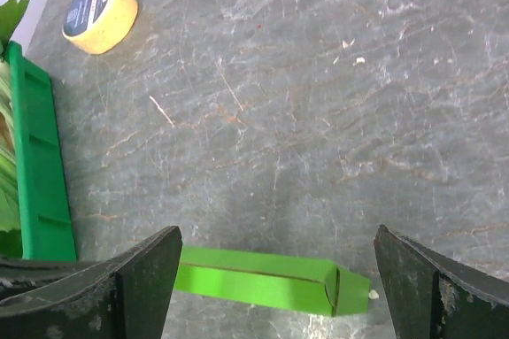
By how much should the gripper move forward to bring its tips level with the crate at [48, 240]? Give it in centimeters. Format: JSON -> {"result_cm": 11.3}
Looking down from my wrist, is the crate at [48, 240] off to my left? Format: JSON -> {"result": true}
